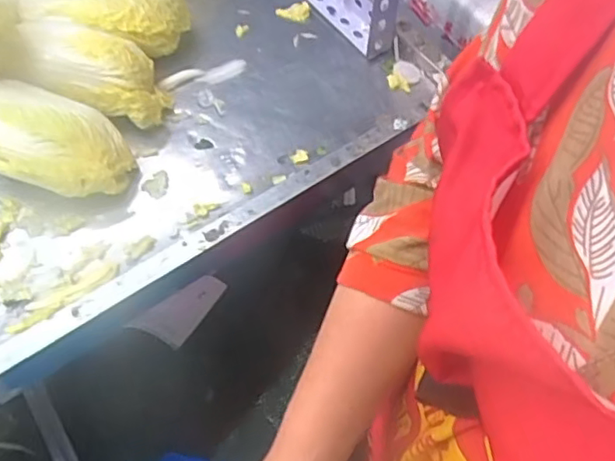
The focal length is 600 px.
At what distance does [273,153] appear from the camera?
1.871 ft

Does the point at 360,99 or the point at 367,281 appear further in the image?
the point at 360,99

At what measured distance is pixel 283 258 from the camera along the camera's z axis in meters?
0.714

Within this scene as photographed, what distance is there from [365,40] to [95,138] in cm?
29.3

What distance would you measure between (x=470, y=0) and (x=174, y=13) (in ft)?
1.085

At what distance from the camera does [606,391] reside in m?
0.187

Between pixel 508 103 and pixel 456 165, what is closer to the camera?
pixel 508 103

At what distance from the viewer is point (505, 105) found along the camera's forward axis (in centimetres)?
22.8

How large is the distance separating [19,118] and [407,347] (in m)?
0.377

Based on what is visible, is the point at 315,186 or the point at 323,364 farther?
the point at 315,186

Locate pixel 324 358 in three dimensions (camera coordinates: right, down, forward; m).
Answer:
(0.011, 0.072, 0.340)

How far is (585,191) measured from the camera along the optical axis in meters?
0.196

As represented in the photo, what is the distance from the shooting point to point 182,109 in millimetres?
607

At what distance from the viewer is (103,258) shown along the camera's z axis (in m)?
0.523

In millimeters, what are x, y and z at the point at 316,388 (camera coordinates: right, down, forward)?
(6, 86, 333)

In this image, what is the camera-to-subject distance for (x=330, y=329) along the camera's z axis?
0.351m

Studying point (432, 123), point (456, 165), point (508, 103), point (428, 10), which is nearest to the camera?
point (508, 103)

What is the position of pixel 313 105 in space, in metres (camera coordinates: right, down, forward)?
(0.008, -0.126, 0.602)

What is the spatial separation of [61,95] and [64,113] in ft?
0.145

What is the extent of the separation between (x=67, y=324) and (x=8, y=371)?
0.050 metres

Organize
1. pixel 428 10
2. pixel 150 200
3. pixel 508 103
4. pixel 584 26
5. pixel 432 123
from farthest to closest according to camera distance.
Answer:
pixel 428 10 > pixel 150 200 > pixel 432 123 > pixel 508 103 > pixel 584 26

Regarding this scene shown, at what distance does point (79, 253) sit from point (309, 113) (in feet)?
0.806

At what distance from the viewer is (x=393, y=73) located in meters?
0.604
